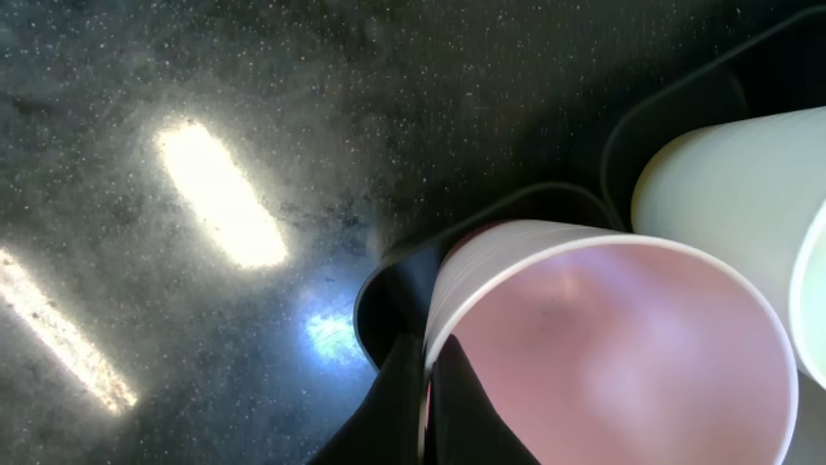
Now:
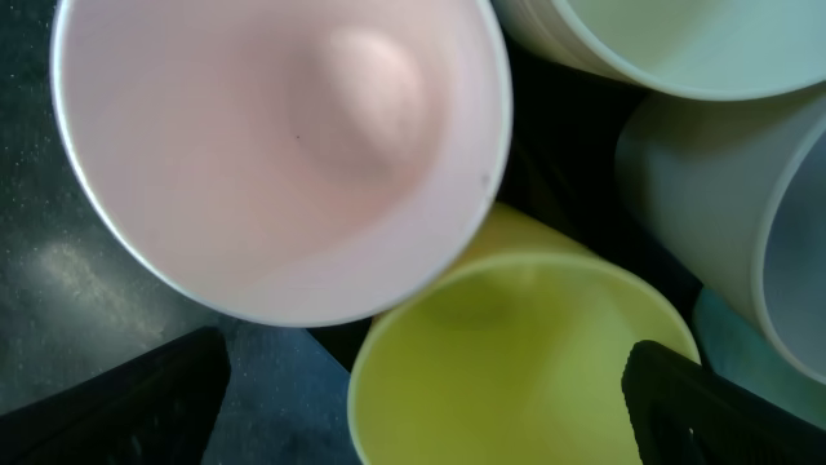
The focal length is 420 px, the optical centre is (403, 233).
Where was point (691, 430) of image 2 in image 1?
on the gripper
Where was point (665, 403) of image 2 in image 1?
on the gripper
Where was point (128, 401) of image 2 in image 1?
on the gripper
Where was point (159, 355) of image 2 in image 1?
on the gripper
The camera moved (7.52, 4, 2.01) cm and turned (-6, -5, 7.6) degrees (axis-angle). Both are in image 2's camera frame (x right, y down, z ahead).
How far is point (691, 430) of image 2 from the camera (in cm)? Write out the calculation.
Match in image 1: it moves with the camera, so can't triangulate
Depth by eye: about 7.5 cm
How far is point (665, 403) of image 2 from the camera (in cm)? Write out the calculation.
Match in image 1: it moves with the camera, so can't triangulate
Depth by eye: about 8.2 cm
